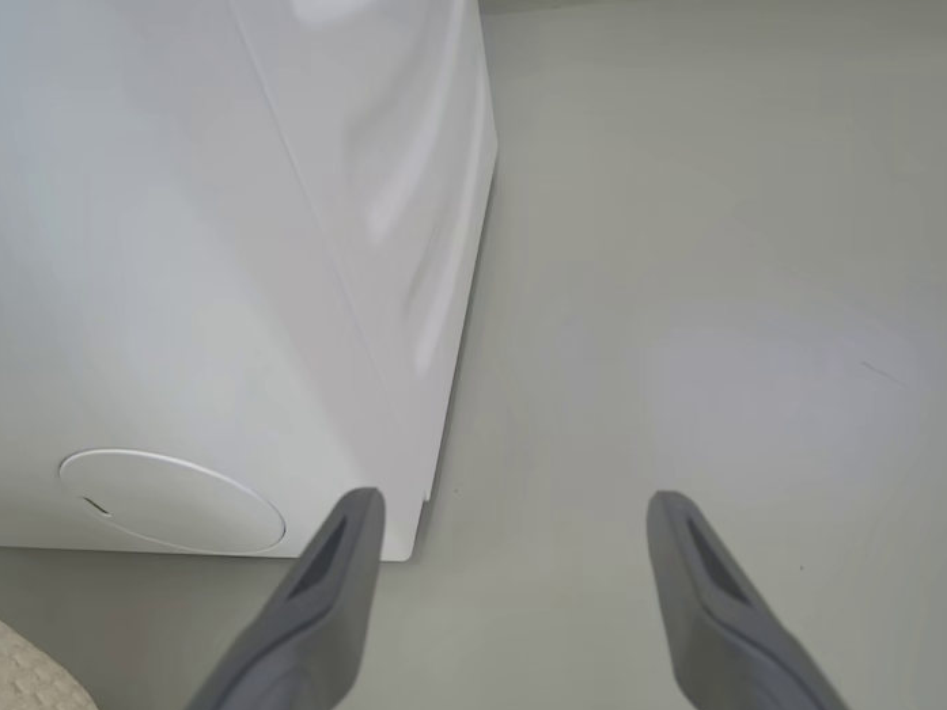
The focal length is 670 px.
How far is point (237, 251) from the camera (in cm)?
18.8
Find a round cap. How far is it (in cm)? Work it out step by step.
Location: (173, 501)
Edge pixels: (58, 470), (284, 534)
Apparent span = √((284 − 58)² + (534 − 470)²) = 235 px
True span ≈ 10.6 cm
Distance from the camera = focal length × true span / apparent span = 670 × 10.6 / 235 = 30.2 cm
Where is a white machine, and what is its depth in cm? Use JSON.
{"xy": [36, 251], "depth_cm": 19.2}
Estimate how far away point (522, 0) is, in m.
0.748
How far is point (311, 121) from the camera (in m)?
0.227
